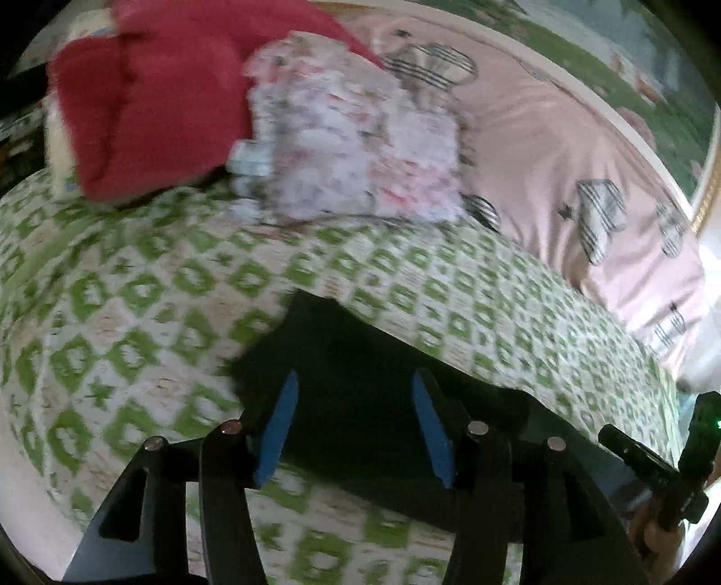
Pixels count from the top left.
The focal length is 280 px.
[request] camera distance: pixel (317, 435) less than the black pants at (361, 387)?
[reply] yep
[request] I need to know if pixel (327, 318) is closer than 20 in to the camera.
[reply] yep
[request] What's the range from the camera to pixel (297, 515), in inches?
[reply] 5.7 in
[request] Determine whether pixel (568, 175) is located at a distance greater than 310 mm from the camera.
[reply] yep
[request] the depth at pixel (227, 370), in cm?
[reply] 19.6 cm
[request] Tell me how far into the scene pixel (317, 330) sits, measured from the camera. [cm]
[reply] 25.1 cm
